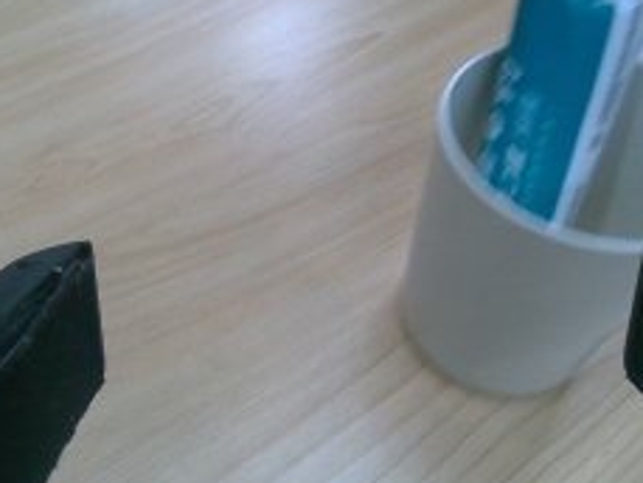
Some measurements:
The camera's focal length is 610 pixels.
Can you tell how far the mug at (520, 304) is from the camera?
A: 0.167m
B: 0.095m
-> A: 0.167m
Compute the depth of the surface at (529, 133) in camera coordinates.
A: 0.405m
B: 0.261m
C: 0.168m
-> C: 0.168m
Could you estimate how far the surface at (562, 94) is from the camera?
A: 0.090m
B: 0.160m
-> B: 0.160m
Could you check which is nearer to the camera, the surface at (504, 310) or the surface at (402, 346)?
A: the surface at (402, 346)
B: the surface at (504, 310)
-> B: the surface at (504, 310)
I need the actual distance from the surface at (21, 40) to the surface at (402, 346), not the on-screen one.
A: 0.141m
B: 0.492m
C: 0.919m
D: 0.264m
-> D: 0.264m
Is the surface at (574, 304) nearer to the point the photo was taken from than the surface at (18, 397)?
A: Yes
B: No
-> B: No
